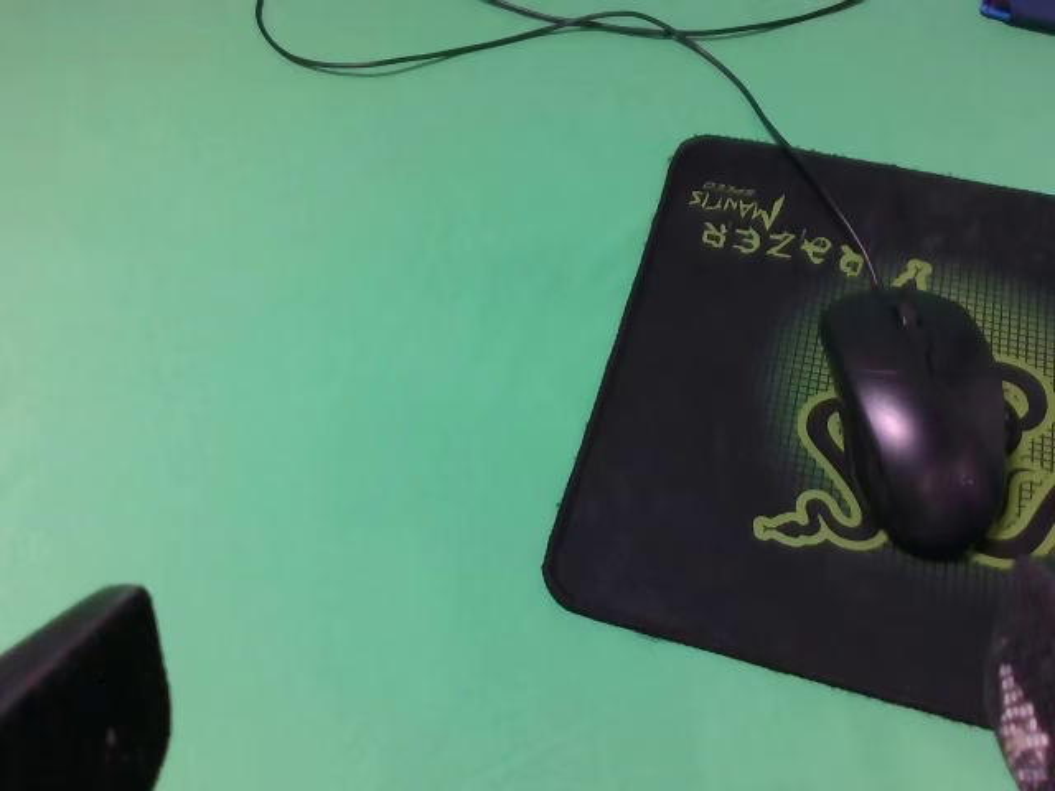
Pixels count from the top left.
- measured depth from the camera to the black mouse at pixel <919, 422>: 35.9 cm.
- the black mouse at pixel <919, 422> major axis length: 10.9 cm.
